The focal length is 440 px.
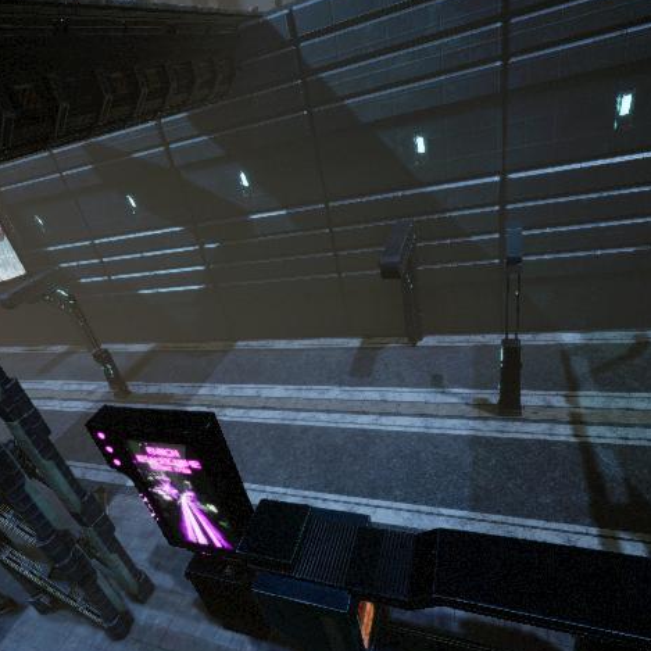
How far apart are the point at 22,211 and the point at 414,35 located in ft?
63.9

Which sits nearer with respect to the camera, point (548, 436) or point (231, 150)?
point (548, 436)

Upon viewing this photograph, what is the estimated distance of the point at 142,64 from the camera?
36.6 ft

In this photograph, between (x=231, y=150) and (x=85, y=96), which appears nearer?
(x=85, y=96)

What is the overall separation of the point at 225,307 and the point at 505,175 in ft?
41.5

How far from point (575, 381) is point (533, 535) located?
6240mm

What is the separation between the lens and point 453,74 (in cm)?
1432

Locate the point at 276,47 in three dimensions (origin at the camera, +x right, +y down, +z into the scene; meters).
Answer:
(-1.69, -9.02, 15.23)

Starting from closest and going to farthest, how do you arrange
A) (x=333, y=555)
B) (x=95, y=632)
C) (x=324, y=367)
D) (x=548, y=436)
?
(x=333, y=555)
(x=95, y=632)
(x=548, y=436)
(x=324, y=367)

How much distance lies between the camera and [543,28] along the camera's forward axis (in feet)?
43.7

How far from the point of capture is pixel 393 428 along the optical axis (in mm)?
14418

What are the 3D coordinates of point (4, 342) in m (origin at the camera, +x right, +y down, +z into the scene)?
(-21.31, 1.13, 27.40)

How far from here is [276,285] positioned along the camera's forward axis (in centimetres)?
1949

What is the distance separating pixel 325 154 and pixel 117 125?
7.46m

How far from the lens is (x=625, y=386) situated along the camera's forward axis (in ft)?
47.1

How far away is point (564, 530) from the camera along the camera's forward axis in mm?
10471

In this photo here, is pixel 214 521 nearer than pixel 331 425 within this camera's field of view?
Yes

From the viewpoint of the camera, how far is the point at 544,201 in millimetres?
15397

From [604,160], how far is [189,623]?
673 inches

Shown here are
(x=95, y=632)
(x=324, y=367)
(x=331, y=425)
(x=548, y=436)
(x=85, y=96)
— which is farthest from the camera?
(x=324, y=367)

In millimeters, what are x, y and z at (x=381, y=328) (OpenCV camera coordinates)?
(2283, 204, 19489)

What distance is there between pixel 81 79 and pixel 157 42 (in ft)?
9.44

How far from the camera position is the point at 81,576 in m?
8.44
